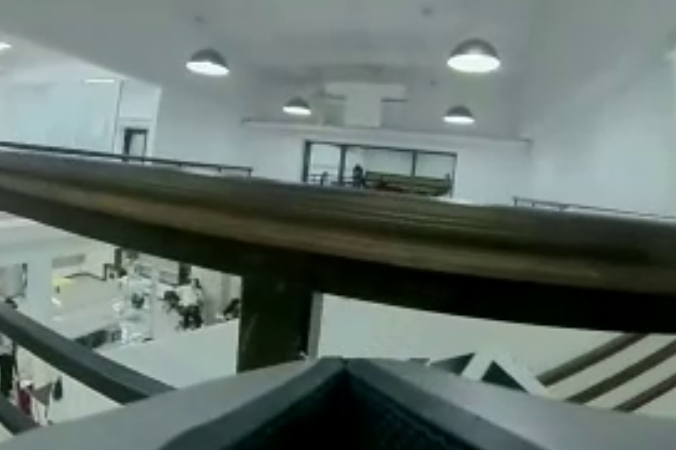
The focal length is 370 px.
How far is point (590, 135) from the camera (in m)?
3.873
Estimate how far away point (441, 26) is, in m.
5.110
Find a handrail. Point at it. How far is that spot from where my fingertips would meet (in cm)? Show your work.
Where the fingertips would meet: at (357, 347), depth ≈ 11.0 cm
Handrail: at (530, 259), depth ≈ 21.9 cm
Ahead = object depth - fingertip depth = 21.9 - 11.0 = 10.9 cm
Right of the fingertips ≈ 11.8 cm
Down from the fingertips ≈ 0.1 cm
Straight-line distance = √(ahead² + right² + down²) = √(10.9² + 11.8² + 0.1²) = 16.1 cm
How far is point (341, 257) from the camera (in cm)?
25.3
